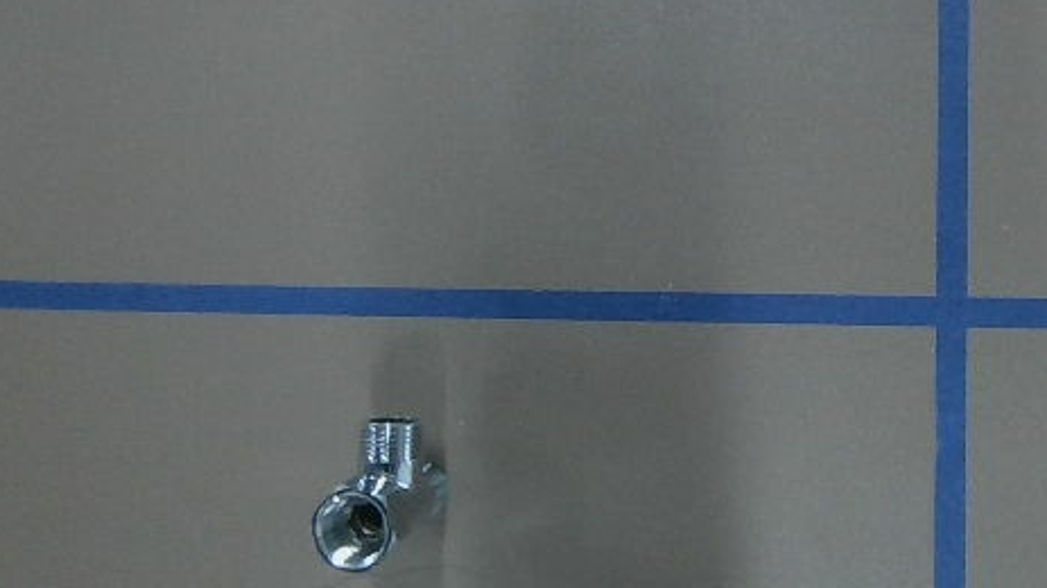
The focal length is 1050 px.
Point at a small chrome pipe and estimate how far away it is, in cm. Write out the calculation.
Location: (360, 523)
Opposite edges: (343, 568), (420, 437)
Apparent span = sqrt((420 - 343)**2 + (568 - 437)**2) = 152 px
Physical span ~ 4.6 cm
Depth = focal length * physical span / apparent span = 1050 * 4.6 / 152 = 31.8 cm
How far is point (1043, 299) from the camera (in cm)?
34.7
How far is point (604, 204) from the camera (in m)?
0.361
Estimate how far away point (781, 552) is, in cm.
35.0
